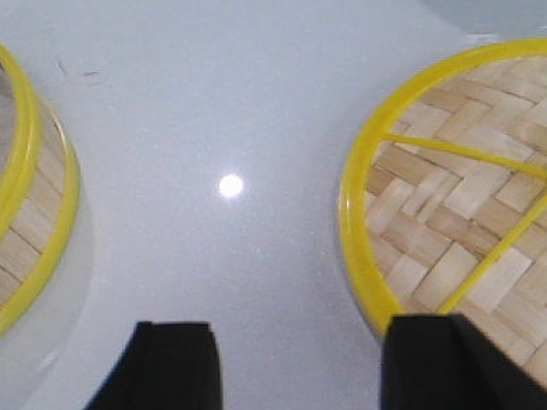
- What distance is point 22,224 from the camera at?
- about 0.36 m
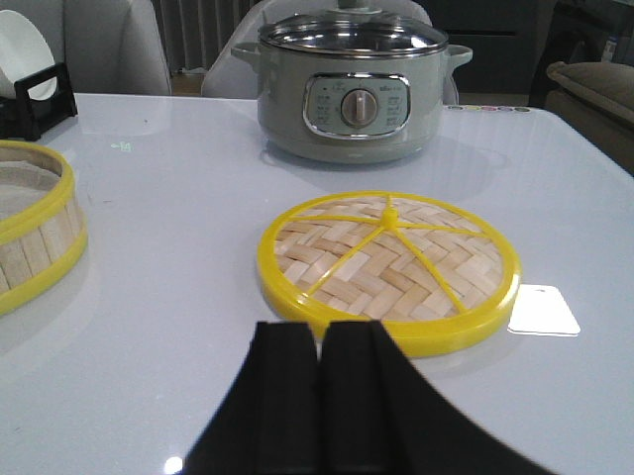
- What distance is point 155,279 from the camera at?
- about 0.41 m
